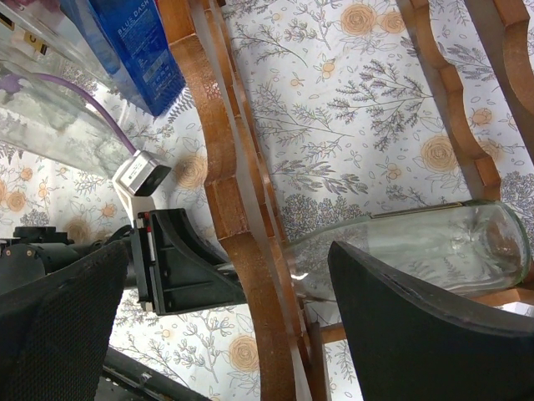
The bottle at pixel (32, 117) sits 0.300 m from the camera.
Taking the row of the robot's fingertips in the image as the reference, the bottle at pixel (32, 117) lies above it.
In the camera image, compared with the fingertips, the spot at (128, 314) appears lower.
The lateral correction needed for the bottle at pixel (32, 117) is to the left.
